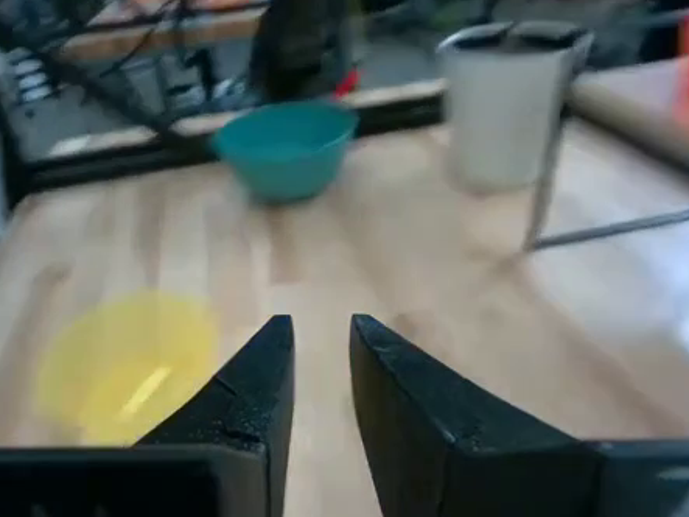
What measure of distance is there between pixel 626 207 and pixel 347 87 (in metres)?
0.392

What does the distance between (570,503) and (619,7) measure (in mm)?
5751

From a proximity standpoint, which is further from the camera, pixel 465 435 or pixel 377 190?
pixel 377 190

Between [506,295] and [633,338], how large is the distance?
8.8 centimetres

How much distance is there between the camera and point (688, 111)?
320 millimetres

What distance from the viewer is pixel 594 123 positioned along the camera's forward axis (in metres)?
0.679

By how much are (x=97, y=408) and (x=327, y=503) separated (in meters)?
0.172

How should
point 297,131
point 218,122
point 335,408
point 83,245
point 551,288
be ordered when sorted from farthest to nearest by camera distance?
point 218,122, point 297,131, point 83,245, point 551,288, point 335,408

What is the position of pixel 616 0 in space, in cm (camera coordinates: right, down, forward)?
(244.7, -234.1, 492.8)

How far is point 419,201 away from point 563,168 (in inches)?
6.66

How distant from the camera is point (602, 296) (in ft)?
1.357

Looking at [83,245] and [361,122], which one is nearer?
[83,245]

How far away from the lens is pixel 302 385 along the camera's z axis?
0.348 m

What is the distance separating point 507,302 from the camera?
16.23 inches

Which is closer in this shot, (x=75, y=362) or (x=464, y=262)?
(x=75, y=362)

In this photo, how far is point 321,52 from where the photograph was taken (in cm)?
60.5

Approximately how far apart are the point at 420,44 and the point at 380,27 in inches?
29.65

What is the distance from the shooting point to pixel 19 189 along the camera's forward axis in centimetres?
60.2

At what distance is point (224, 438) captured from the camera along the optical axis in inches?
2.29

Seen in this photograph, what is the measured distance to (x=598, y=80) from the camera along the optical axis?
37.8cm

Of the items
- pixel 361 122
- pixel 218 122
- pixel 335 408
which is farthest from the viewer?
pixel 218 122

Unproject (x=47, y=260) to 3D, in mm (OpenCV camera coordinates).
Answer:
(-305, 2, 487)

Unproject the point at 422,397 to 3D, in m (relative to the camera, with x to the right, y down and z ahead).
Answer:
(0.011, 0.019, 0.073)
